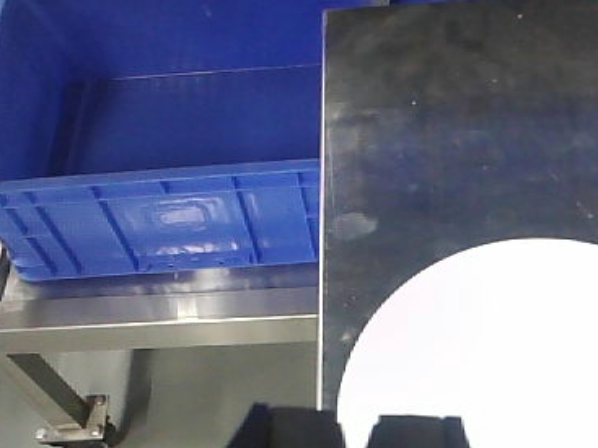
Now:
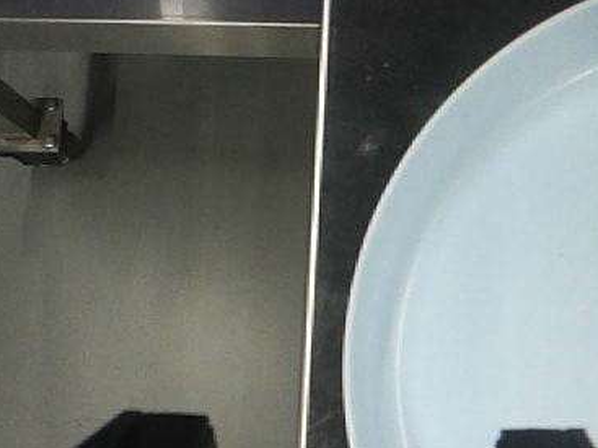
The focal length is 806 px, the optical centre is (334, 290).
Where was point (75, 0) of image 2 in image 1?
[133, 310]
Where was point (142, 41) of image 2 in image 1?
[181, 337]
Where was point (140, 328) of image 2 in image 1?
out of view
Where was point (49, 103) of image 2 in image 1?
[98, 399]
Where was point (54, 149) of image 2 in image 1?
[99, 436]
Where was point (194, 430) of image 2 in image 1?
on the gripper
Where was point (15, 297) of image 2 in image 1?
out of view
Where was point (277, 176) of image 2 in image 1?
out of view
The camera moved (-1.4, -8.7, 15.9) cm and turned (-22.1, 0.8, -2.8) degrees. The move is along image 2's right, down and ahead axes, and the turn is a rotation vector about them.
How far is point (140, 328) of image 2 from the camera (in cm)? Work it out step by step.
Same point in image 1: out of view, so can't triangulate
Depth: about 100.7 cm
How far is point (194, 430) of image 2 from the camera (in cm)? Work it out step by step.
Same point in image 1: it moves with the camera, so can't triangulate
Depth: about 10.8 cm
